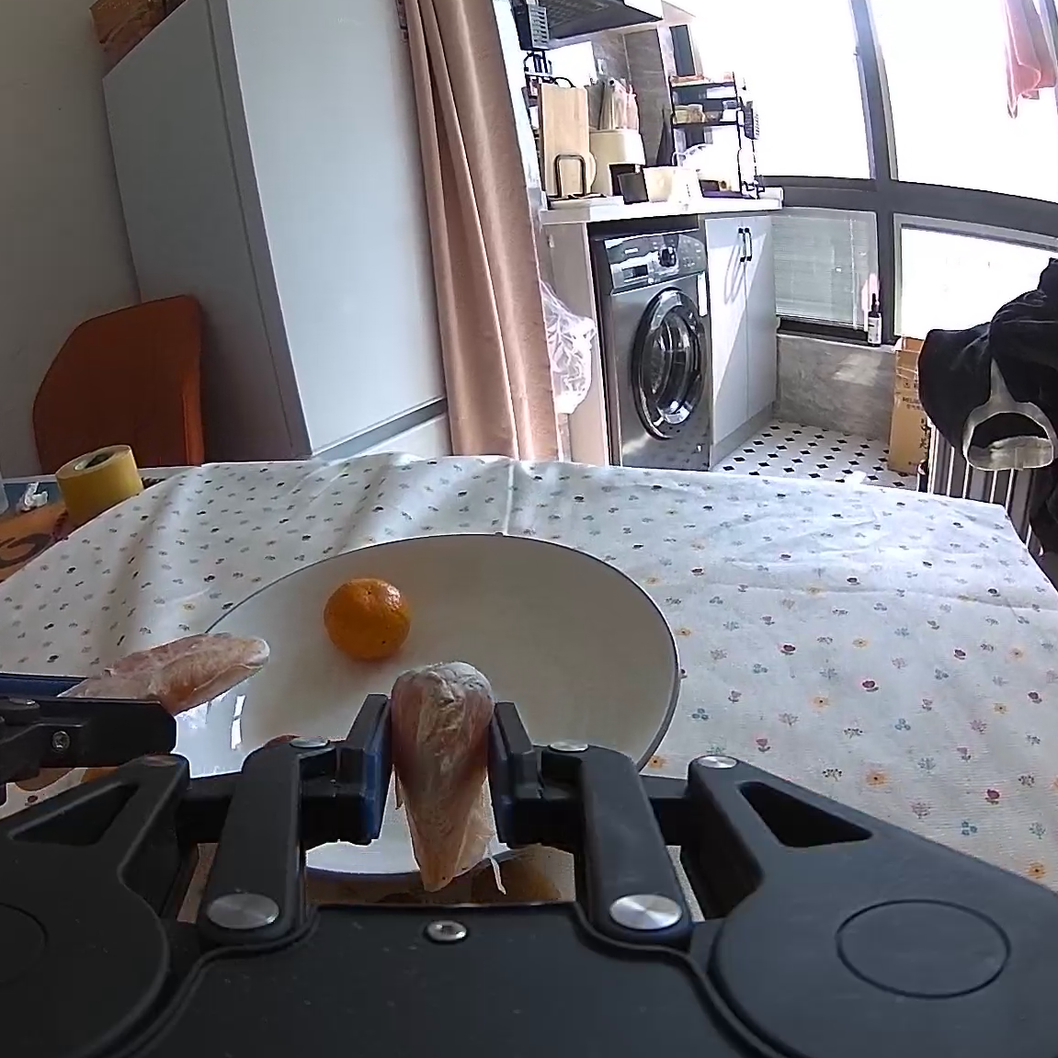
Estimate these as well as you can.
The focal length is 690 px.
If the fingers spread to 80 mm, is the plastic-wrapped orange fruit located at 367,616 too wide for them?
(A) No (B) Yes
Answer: A
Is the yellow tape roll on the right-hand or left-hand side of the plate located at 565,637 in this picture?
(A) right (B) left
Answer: B
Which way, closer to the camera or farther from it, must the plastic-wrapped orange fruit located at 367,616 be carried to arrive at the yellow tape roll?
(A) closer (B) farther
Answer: B
